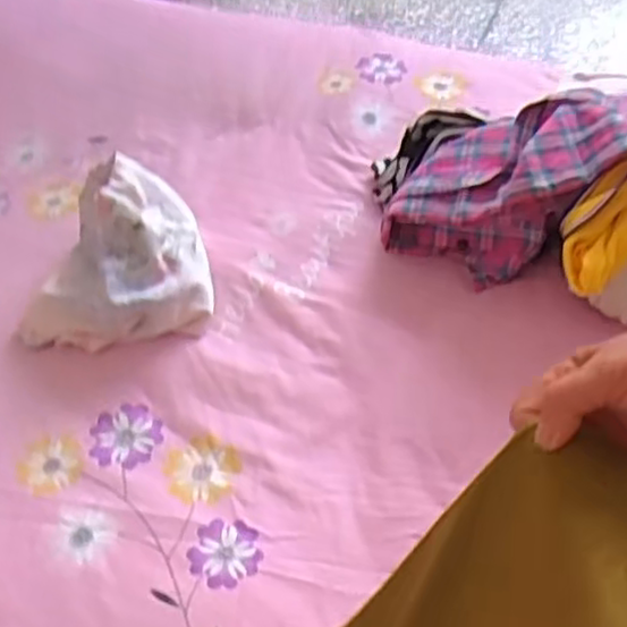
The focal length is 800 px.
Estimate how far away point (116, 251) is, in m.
0.812
